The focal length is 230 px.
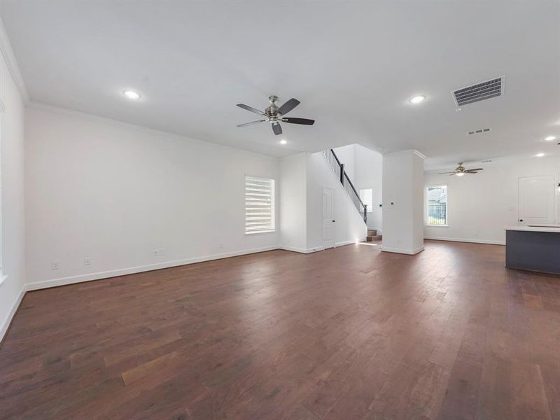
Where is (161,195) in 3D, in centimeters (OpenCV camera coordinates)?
(-254, -31, 497)

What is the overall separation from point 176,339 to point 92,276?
293cm

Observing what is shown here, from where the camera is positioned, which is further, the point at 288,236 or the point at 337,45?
the point at 288,236

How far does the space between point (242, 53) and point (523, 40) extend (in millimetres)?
2731

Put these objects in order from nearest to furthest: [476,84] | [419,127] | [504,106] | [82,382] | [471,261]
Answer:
[82,382] → [476,84] → [504,106] → [419,127] → [471,261]

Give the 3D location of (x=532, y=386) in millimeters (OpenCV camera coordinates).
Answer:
(1833, 1279, 1685)

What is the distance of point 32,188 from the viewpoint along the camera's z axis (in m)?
3.64

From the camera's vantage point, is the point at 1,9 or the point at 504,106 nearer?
the point at 1,9

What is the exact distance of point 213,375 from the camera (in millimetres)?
1798

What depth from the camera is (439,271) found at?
4840mm

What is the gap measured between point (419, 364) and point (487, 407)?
46 centimetres

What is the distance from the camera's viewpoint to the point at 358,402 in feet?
5.02

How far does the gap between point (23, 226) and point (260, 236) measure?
4.80 metres

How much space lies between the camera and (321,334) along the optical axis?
2371 millimetres

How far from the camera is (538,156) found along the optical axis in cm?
723

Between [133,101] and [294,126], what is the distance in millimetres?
2706

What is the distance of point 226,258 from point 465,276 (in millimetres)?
5178

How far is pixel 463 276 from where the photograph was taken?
4.45 m

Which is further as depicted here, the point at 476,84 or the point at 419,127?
the point at 419,127

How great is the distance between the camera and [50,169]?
3781mm

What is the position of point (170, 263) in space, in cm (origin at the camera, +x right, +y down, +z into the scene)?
(-240, 117, 508)

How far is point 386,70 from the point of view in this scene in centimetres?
269

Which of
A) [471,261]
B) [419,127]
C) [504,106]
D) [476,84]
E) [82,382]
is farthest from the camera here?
[471,261]
